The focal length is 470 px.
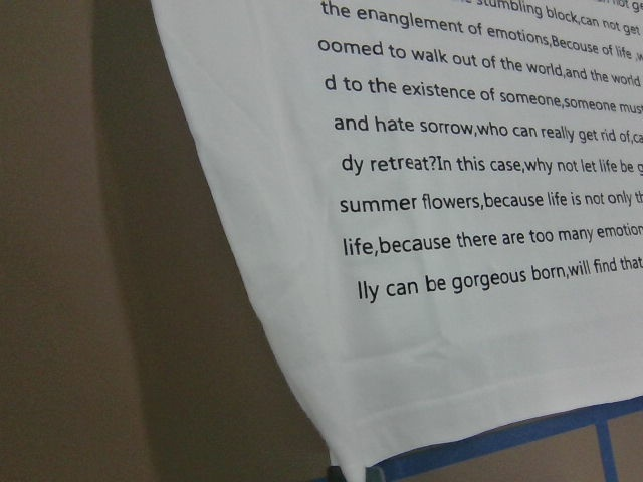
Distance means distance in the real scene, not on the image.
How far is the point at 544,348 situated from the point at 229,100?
211 millimetres

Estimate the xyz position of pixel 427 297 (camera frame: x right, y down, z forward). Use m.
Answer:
(0.054, 0.028, 0.239)

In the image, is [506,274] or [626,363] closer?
[506,274]

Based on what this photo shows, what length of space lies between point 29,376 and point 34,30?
147 mm

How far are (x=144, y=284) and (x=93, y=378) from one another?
0.04m

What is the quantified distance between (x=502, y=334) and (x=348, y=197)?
0.367ft

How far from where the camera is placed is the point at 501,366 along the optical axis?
248 millimetres

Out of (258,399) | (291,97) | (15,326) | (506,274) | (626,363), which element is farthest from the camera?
(626,363)

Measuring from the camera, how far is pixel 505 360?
0.25m

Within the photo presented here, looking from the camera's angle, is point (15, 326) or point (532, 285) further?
point (532, 285)

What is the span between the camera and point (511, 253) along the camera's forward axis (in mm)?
261

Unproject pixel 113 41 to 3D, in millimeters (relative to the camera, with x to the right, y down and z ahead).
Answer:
(-96, -93, 214)

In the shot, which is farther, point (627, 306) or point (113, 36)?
point (627, 306)

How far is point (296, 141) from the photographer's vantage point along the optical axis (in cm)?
23.0

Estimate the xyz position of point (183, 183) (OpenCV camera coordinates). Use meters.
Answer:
(-0.063, -0.028, 0.214)

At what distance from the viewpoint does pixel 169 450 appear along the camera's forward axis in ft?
0.63

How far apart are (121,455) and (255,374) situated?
61 mm

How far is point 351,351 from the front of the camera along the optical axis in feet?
0.73

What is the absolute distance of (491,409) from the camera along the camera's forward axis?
0.24 m

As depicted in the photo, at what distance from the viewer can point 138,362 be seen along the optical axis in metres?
0.19

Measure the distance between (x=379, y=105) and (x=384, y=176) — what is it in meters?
0.04

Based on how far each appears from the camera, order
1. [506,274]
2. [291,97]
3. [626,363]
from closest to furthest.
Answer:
[291,97], [506,274], [626,363]

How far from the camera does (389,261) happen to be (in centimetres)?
23.6
